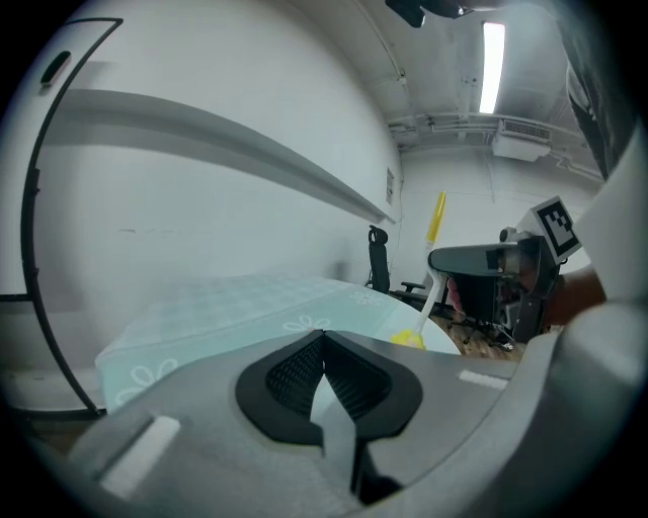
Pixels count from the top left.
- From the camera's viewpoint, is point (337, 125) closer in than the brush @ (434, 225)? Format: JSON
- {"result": false}
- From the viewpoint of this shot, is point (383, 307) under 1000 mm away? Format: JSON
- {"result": true}
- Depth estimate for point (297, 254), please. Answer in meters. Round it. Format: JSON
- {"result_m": 1.15}
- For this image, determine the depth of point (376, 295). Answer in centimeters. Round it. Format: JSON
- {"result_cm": 77}
